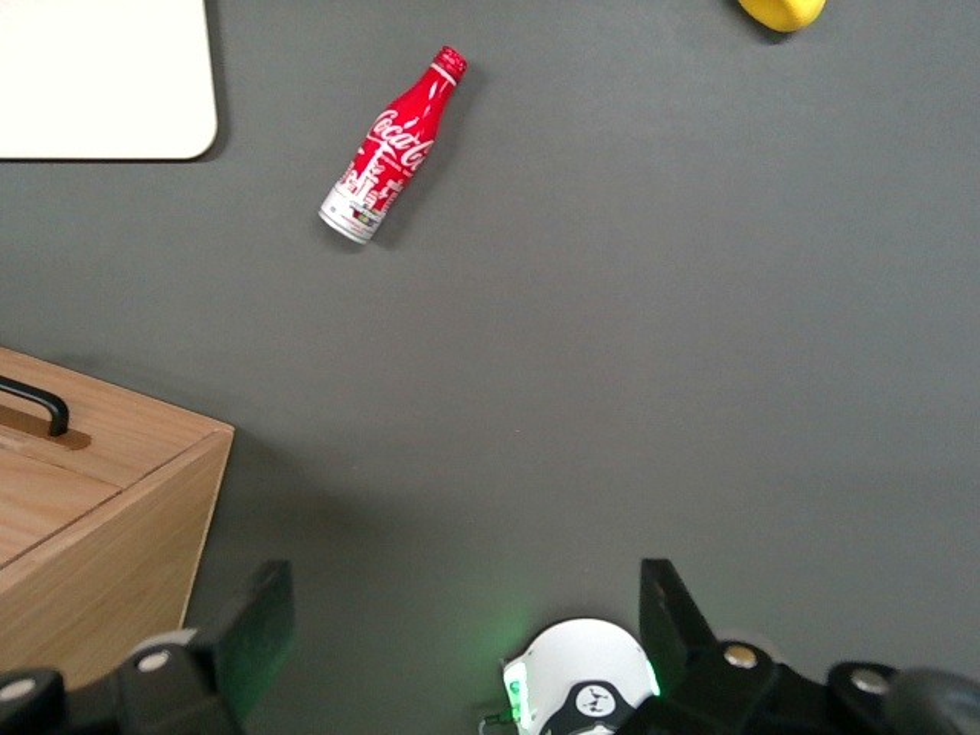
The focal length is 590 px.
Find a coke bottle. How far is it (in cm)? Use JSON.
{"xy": [391, 146], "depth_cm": 51.2}
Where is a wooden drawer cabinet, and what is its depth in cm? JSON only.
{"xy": [77, 490], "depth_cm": 43.9}
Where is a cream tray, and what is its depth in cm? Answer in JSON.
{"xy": [100, 78], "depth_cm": 54.4}
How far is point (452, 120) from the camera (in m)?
0.555
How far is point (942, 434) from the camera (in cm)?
62.6
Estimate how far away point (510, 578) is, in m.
0.663
